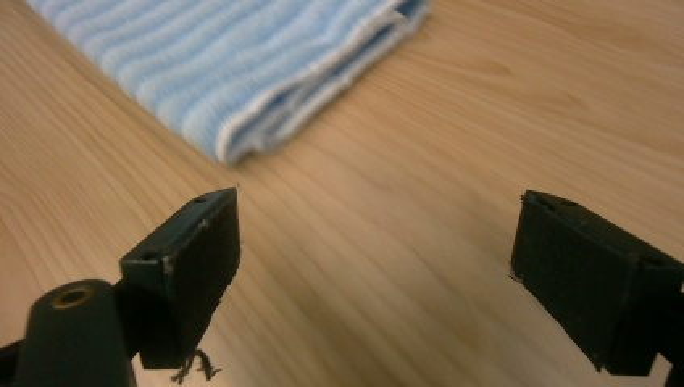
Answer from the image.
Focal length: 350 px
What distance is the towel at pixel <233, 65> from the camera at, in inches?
It's roughly 6.7 inches from the lens.

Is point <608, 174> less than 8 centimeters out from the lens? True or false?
False.

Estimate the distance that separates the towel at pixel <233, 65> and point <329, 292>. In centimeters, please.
Roughly 11.9 centimeters in a straight line.

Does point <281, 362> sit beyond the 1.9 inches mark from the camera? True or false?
True.

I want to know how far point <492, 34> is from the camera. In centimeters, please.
Close to 19.7 centimeters.

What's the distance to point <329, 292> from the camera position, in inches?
Maybe 5.0 inches.

